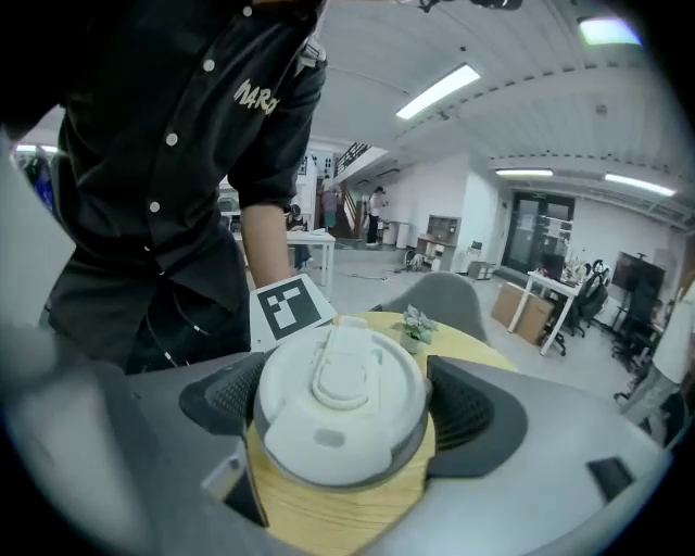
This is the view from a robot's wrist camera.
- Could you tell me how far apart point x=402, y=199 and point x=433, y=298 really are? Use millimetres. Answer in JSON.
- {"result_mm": 4979}
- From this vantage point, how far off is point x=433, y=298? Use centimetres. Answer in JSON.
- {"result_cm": 73.3}
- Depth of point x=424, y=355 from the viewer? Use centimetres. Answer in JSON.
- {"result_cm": 32.1}
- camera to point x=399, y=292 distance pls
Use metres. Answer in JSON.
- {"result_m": 2.535}
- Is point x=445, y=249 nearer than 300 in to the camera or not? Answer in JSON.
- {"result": true}
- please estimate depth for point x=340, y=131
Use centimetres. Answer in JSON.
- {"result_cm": 270.5}
